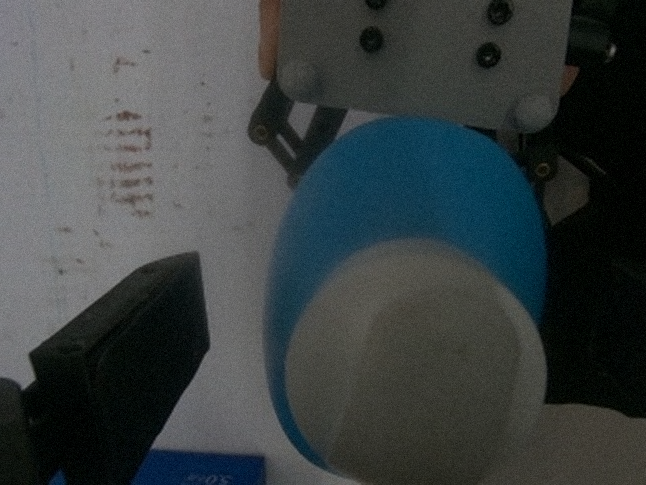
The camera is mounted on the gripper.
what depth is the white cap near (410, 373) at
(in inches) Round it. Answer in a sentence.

Looking through the camera, the white cap near (410, 373) is about 3 in away.

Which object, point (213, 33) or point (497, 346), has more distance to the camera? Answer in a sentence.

Of point (213, 33) and point (497, 346), the more distant from the viewpoint is point (213, 33).

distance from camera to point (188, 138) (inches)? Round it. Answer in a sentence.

In camera coordinates, point (188, 138) has a depth of 15 in.

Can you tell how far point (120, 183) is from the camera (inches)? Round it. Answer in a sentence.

Relative to the camera, point (120, 183) sits at a depth of 16 in.

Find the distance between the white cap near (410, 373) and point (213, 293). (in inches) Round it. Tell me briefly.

Straight-line distance, the white cap near (410, 373) to point (213, 293): 14 in.

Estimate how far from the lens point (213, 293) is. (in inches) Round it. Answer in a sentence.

Judging by eye, point (213, 293) is 16 in from the camera.

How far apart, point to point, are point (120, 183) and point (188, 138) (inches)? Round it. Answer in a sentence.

The vector from point (120, 183) to point (188, 138) has a length of 3 in.

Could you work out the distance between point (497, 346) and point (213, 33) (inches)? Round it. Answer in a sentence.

Taking depth into account, point (497, 346) and point (213, 33) are 15 in apart.

